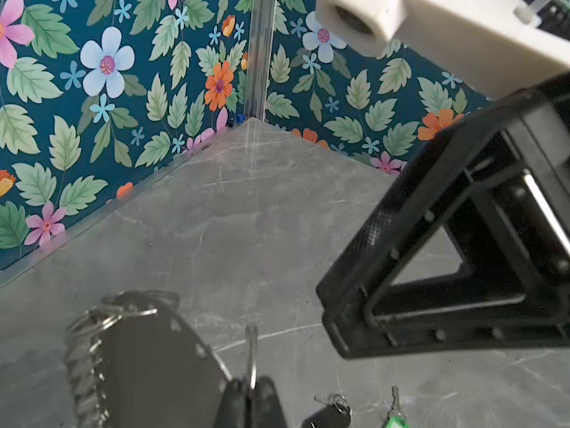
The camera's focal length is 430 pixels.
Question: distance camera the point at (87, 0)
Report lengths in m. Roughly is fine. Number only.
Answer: 0.47

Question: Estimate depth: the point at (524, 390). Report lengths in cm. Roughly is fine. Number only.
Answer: 49

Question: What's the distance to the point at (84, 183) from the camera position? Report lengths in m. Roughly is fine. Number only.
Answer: 0.58

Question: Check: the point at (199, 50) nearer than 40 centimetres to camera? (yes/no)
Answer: no

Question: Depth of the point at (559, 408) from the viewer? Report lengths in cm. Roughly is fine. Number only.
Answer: 48

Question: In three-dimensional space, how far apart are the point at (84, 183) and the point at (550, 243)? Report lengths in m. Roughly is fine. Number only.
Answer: 0.58

